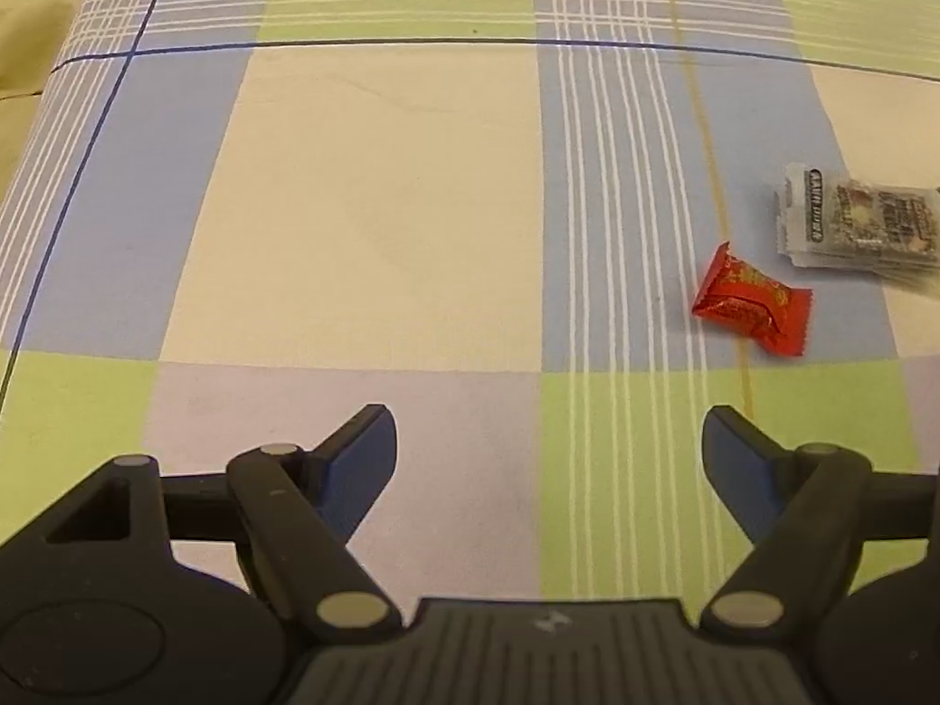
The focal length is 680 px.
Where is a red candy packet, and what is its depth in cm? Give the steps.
Pixel: (737, 295)
Endpoints: (743, 335), (771, 278)
Size in pixels = sqrt((771 - 743)^2 + (335 - 278)^2) = 64 px
Physical size: about 2.4 cm
Distance = focal length * physical size / size in pixels = 680 * 2.4 / 64 = 25.5 cm
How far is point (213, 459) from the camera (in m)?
0.210
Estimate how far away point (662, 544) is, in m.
0.209
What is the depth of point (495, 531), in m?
0.208
